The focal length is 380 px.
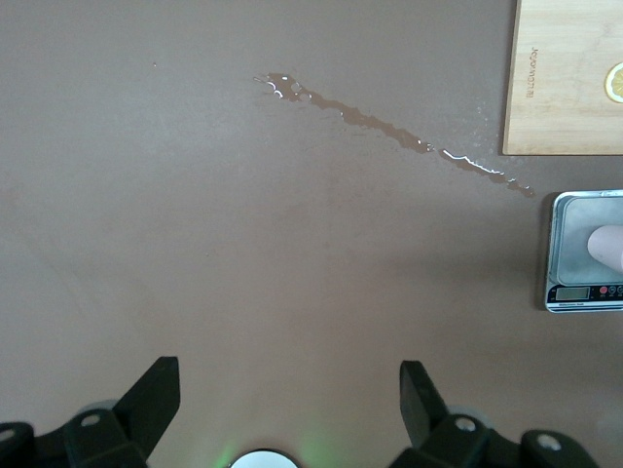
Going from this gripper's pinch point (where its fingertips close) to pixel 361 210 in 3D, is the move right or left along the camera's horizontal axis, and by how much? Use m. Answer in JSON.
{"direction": "right", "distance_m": 0.088}

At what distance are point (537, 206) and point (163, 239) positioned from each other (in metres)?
0.625

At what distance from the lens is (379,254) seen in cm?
63.6

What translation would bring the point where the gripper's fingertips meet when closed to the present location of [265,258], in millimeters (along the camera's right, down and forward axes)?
(-73, -27, 476)

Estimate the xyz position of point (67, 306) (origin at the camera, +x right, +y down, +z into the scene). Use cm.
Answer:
(-43.9, 12.1, 66.5)

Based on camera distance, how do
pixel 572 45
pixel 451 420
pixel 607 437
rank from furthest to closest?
pixel 607 437
pixel 572 45
pixel 451 420

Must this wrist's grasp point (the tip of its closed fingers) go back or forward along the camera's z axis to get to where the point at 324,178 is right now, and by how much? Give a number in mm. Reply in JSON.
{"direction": "forward", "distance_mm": 446}

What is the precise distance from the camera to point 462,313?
2.155ft

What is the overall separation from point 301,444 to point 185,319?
32.7cm

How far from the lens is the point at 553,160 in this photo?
23.56 inches

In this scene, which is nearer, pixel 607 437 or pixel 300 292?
pixel 300 292

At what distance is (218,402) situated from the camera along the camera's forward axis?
2.303ft

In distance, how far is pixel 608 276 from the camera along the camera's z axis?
604 mm

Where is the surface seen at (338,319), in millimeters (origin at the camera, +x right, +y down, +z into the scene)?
(42, 142, 662)

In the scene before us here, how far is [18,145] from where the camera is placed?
0.604 meters

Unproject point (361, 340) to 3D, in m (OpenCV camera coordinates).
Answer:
(0.084, 0.182, 0.670)

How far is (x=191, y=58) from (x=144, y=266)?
34.7 centimetres

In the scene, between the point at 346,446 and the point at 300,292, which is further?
the point at 346,446

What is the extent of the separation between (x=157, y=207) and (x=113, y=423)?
56.3cm

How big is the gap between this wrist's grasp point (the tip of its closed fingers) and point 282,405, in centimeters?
59.3

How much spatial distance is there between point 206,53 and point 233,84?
0.059 meters

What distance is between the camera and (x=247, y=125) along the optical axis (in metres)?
0.594

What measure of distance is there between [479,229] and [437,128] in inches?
7.12

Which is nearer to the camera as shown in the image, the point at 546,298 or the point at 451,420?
the point at 451,420

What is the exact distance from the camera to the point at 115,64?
1.890ft

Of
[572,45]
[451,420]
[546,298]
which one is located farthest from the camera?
[546,298]

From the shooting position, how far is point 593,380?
68.2 centimetres
